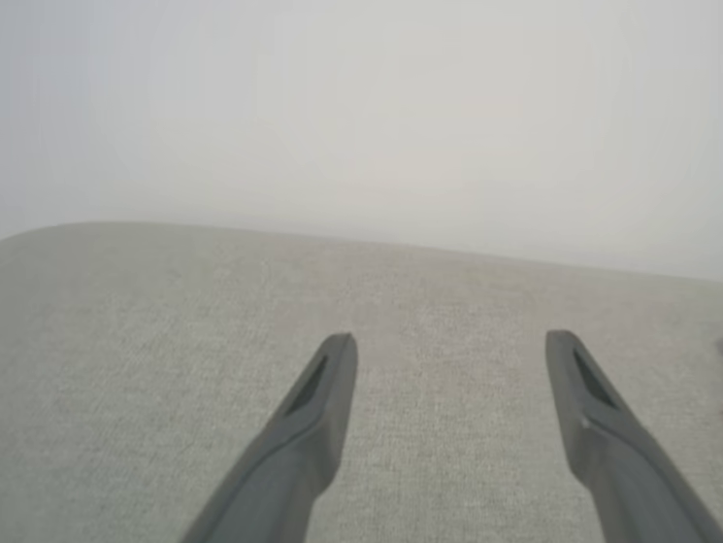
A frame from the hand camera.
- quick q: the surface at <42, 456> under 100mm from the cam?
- nope
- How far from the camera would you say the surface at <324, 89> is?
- It's 531mm away.
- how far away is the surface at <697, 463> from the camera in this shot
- That's 219mm.
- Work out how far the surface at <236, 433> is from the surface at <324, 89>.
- approx 393mm
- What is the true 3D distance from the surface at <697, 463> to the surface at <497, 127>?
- Roughly 415mm in a straight line.
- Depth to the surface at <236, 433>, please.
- Somewhere near 248mm.
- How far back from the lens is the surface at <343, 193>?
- The surface at <343, 193> sits about 583mm away.
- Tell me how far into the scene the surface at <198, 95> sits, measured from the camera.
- 544mm from the camera.
